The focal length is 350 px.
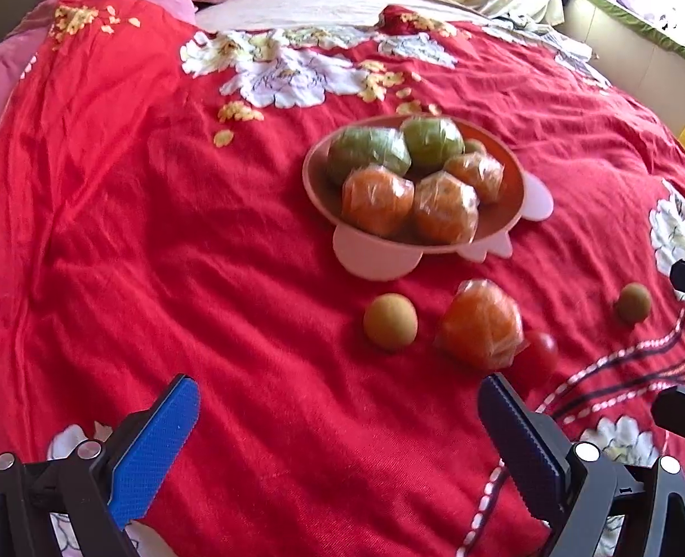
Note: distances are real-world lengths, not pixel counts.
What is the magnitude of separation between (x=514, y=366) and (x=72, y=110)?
14.13 inches

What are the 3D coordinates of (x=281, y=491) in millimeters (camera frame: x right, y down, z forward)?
(-24, 84, 118)

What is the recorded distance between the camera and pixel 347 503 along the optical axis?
0.388ft

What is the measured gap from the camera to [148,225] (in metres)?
0.205

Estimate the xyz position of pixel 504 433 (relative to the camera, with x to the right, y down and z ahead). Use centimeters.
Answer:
(4.8, 4.5, 8.7)

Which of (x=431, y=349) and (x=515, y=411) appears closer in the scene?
(x=515, y=411)

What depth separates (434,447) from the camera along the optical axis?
0.139m

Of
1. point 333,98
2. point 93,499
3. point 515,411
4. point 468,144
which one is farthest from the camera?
point 333,98

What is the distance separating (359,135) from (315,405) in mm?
157

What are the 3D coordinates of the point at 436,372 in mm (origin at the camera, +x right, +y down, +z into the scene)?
(45, 45, 158)

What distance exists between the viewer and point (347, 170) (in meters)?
0.205

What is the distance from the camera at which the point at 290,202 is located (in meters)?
0.207

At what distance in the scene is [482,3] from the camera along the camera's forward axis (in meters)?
1.154

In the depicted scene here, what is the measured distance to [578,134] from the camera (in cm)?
28.1

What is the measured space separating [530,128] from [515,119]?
0.020 m

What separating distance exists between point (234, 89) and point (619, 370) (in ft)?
1.258

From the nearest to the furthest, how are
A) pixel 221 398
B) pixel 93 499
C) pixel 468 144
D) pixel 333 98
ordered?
pixel 93 499, pixel 221 398, pixel 468 144, pixel 333 98

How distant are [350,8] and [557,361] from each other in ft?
2.609

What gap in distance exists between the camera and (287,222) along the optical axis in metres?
0.197

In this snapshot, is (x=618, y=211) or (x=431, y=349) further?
(x=618, y=211)

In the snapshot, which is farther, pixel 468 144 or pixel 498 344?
pixel 468 144

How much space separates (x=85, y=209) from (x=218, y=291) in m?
0.147

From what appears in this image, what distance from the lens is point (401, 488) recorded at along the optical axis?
0.405 ft
